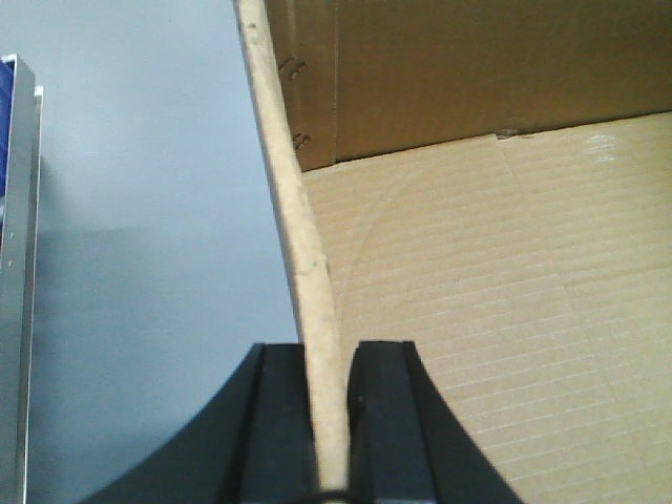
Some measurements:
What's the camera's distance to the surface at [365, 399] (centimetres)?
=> About 8.7 centimetres.
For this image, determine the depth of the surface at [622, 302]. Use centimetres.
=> Somewhere near 30.1 centimetres.
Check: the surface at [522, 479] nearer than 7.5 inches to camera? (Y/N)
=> N
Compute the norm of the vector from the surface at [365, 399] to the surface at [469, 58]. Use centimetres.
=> Approximately 24.3 centimetres.
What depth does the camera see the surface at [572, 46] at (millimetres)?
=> 294 millimetres.
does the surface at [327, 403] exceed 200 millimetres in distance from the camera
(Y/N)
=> N
